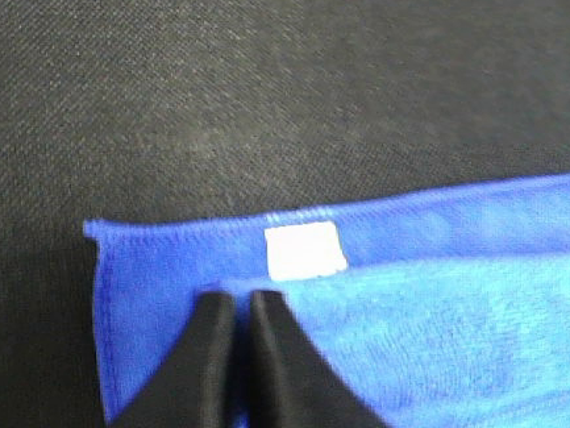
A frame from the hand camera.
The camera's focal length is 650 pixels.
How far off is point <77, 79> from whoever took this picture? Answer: Roughly 20.7 centimetres
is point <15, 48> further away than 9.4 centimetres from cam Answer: Yes
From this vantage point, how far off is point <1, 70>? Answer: Roughly 19.9 centimetres
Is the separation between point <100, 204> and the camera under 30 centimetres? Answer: Yes
